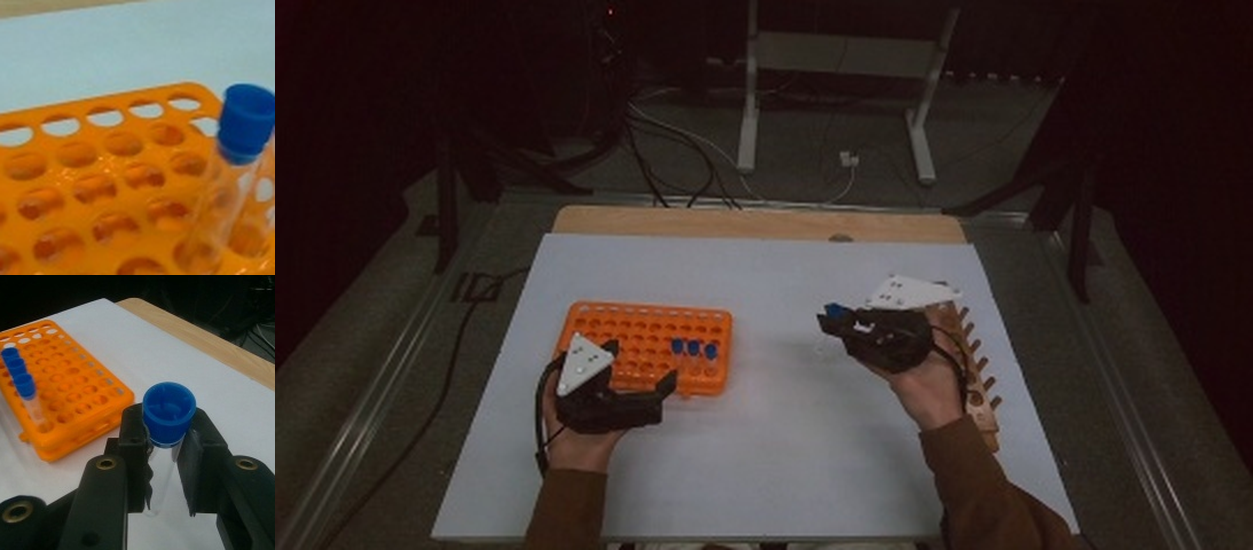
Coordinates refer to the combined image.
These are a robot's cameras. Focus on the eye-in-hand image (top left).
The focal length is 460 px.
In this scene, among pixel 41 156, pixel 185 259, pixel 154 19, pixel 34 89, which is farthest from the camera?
pixel 154 19

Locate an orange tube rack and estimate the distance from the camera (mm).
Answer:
(26,204), 181 mm

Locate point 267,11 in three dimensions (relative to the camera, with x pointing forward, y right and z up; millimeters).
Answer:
(464, 133, 128)

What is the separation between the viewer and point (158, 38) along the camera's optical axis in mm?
393

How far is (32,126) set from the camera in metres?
0.213

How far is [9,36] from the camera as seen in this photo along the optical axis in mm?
371

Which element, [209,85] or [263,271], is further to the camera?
[209,85]

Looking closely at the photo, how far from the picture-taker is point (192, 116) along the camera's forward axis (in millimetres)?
234

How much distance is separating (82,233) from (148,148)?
57 millimetres

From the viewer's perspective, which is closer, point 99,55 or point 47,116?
point 47,116

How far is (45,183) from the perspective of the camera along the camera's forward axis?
187mm

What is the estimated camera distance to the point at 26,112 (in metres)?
0.220

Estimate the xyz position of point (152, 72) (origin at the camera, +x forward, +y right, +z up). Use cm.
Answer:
(35.1, 1.2, 5.0)

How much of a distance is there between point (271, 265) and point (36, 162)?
10.6cm

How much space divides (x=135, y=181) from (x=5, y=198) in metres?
0.055

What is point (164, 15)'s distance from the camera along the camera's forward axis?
43.0cm

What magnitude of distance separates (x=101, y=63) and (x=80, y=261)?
0.710 ft

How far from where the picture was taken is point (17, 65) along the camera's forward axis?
1.112ft
